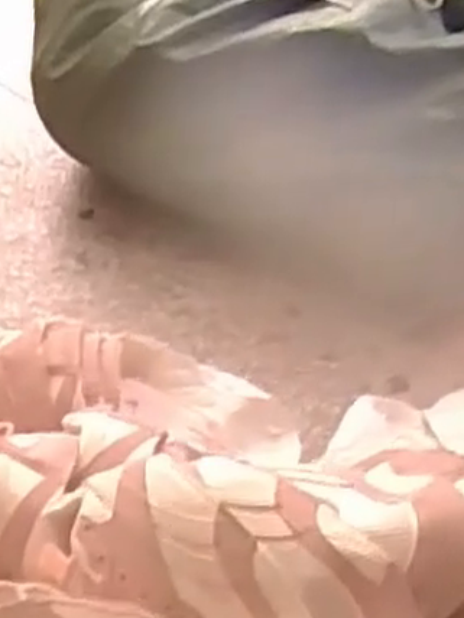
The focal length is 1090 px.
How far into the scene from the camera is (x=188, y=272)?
1.340 m

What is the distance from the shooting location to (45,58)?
1.406m

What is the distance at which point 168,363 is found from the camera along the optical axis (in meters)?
1.085

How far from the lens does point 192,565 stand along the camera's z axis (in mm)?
648

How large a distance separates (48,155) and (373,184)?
0.466 meters

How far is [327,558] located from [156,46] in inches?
32.32

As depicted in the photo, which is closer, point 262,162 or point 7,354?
point 7,354

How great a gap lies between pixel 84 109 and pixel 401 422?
0.590 m

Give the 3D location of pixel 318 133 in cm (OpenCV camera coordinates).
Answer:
(10.8, -21.8, 137.7)

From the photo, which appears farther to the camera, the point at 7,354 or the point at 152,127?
the point at 152,127

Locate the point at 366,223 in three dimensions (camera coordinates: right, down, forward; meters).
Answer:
(0.176, -0.112, 1.446)

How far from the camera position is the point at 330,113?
1.367 m

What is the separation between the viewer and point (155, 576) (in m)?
0.654

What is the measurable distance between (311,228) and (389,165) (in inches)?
5.27

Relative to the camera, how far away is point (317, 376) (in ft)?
3.996

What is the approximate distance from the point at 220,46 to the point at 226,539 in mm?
817

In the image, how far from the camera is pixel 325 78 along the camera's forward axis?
1.341 metres

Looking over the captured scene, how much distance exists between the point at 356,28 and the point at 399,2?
0.060 metres

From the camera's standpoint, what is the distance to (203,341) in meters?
1.263

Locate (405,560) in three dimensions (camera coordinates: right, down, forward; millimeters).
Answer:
(101, 147, 630)
